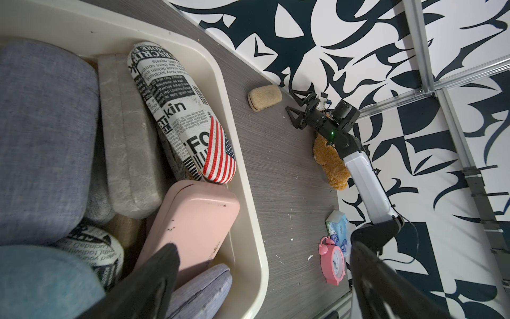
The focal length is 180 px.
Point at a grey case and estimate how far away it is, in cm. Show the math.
Location: (130, 165)
Edges: (129, 70), (142, 218)
Span in the image = √((142 - 129)² + (218 - 70)²) = 149 px
Physical span ≈ 14.0 cm
Distance from the camera = focal length · physical span / span in the image = 180 · 14.0 / 149 = 16.9 cm
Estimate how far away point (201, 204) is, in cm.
16.0
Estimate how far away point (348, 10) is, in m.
0.472
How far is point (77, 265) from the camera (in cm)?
11.0
